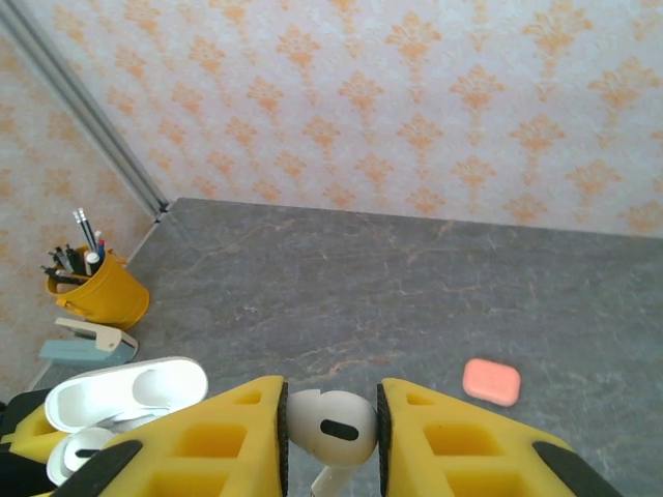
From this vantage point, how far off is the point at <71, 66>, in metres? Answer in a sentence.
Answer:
The range from the camera to the point at <71, 66> is 0.654 metres.
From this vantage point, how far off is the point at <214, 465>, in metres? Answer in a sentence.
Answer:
The range from the camera to the point at <214, 465> is 0.058 metres.
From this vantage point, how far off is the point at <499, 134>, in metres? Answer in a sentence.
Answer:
The range from the camera to the point at <499, 134> is 0.500 metres.
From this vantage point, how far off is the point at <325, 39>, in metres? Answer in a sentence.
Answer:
The range from the camera to the point at <325, 39> is 0.481 metres.
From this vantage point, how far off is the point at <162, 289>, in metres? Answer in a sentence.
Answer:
The range from the camera to the point at <162, 289> is 0.683 metres.
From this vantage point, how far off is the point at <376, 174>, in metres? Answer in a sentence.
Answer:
The range from the camera to the point at <376, 174> is 0.619 metres.
